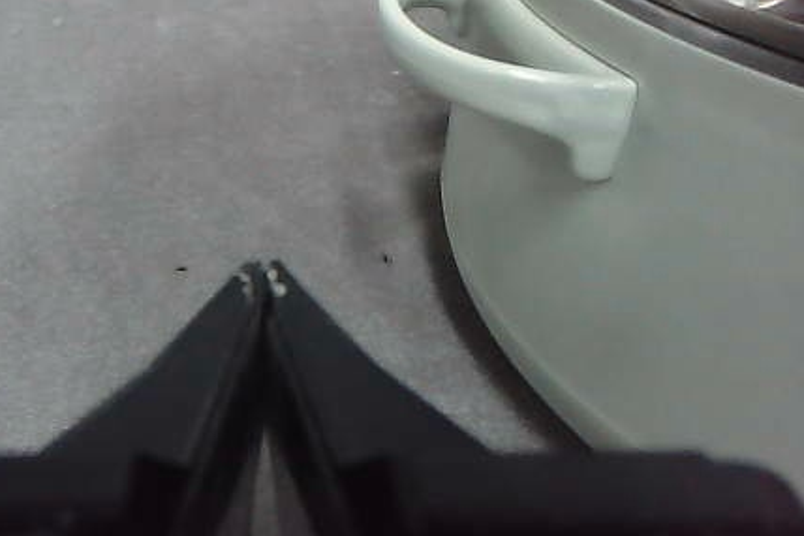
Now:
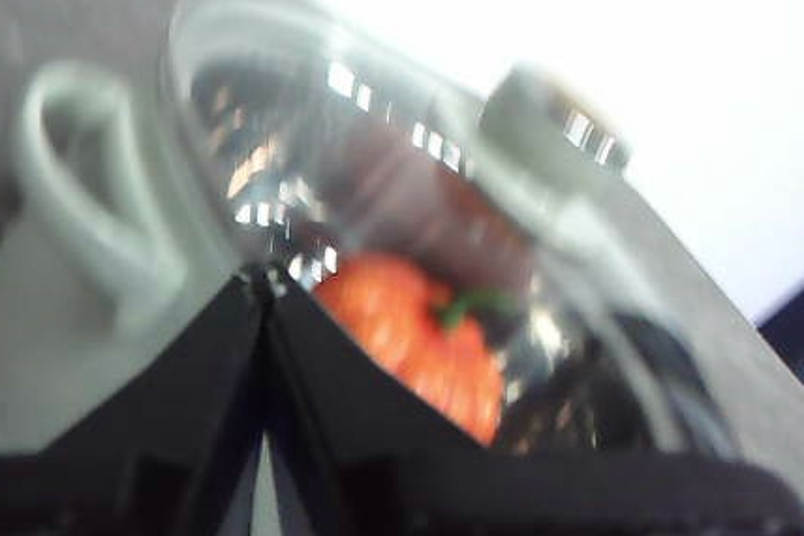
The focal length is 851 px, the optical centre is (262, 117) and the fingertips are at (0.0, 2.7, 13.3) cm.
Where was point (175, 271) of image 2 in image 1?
[623, 81]
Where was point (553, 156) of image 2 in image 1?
out of view
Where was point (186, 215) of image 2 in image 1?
[614, 19]
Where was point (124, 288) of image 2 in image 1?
[568, 120]
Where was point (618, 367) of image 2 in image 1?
out of view
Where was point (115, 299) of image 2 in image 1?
[562, 138]
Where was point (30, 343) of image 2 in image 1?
[510, 238]
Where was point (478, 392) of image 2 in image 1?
out of view
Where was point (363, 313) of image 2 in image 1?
out of view
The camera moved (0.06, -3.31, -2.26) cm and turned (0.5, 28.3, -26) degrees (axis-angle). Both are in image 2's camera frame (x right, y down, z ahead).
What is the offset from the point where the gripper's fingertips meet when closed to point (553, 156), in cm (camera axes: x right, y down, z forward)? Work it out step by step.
In image 1: out of view, so can't triangulate
Estimated depth ≈ 27.8 cm
Right of the camera = (x − centre x) × depth / focal length = (553 − 262) × 27.8 / 851 = 9.5 cm
Down from the camera = (y − centre y) × depth / focal length = (156 − 117) × 27.8 / 851 = 1.3 cm
Offset = (right, down, depth) − fingertips = (9.5, 1.3, 27.8) − (0.0, 2.7, 13.3) = (9.5, -1.4, 14.5) cm
Between the fingers? no
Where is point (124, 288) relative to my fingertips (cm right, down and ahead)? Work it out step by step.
In image 1: (568, 120)
Lens distortion: small
Without the rotation = (568, 120) rotated by (-0.5, -28.3, 26) degrees = (116, 162)
Shift in y = 162 − 288 = -126 px
Pixels from centre = 162 − 117 = 45 px
Depth = (focal length × move down − pixels from centre × move ahead) / shift = (851 × (-3.31) − 45 × (-2.26)) / (-126) = (-2816.81 − (-101.7)) / (-126) = -2715.11 / (-126) = 21.5 cm
Right of the camera = (x − centre x) × depth / focal length = (124 − 262) × 21.5 / 851 = -3.5 cm
Down from the camera = (y − centre y) × depth / focal length = (288 − 117) × 21.5 / 851 = 4.3 cm
Offset = (right, down, depth) − fingertips = (-3.5, 4.3, 21.5) − (0.0, 2.7, 13.3) = (-3.5, 1.6, 8.2) cm
Between the fingers? no
